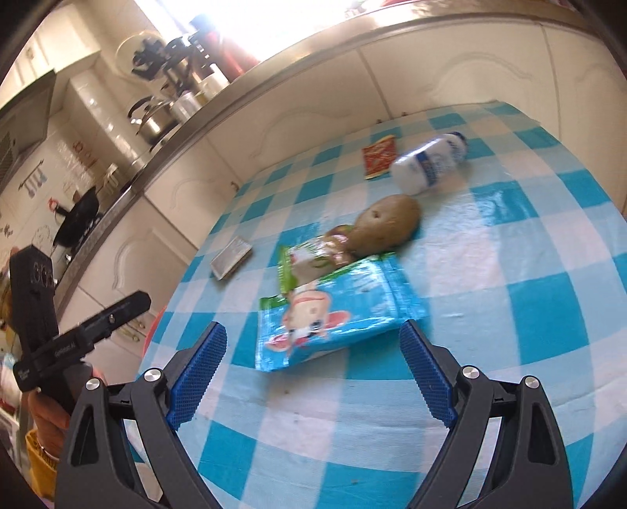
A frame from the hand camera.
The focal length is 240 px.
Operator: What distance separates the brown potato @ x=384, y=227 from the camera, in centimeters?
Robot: Seen from the camera, the brown potato @ x=384, y=227 lies at a depth of 18.7 centimeters.
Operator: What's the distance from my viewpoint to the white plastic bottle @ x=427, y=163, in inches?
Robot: Relative to the camera, the white plastic bottle @ x=427, y=163 sits at a depth of 7.7 inches.
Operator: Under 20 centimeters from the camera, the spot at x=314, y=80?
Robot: no
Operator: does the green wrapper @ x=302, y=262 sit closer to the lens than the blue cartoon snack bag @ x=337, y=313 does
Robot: no
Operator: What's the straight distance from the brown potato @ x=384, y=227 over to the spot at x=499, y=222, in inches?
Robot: The spot at x=499, y=222 lies at a distance from the brown potato @ x=384, y=227 of about 4.0 inches.
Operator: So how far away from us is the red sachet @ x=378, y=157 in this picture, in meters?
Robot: From the lens, the red sachet @ x=378, y=157 is about 0.283 meters away.
